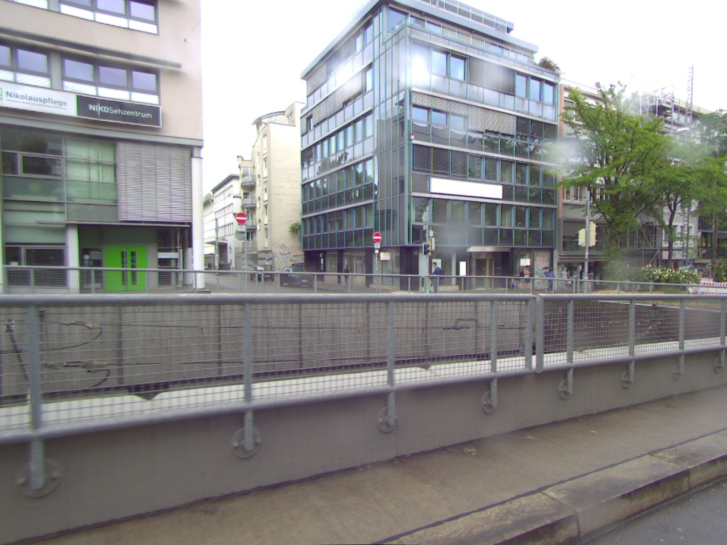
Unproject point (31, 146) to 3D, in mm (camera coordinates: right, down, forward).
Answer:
(-13502, -4915, 18478)

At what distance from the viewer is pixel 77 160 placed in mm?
19453

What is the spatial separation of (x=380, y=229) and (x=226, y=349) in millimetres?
17519

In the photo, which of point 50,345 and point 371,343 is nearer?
point 50,345

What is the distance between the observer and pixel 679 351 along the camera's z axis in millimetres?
5221

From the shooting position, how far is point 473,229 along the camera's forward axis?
101 feet

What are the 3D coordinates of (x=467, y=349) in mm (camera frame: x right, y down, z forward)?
(3325, 2375, 14206)

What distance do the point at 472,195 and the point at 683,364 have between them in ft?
85.2

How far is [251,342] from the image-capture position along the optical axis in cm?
1072

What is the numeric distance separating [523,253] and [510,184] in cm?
549

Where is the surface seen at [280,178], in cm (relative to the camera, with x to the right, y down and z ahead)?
(-989, -1087, 5401)

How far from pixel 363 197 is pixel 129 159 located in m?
16.0

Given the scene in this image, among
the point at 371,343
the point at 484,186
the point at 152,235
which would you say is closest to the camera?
the point at 371,343

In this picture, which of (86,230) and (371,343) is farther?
(86,230)

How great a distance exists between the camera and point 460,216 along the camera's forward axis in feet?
100

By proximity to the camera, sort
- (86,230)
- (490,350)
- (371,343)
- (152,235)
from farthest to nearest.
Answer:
(152,235), (86,230), (490,350), (371,343)

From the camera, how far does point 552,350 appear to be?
437 centimetres

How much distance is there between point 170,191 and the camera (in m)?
21.0

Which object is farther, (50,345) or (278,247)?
(278,247)

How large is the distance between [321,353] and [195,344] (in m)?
3.13

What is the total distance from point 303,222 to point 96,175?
80.3ft

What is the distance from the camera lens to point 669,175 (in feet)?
91.2

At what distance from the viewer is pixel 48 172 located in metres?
18.8
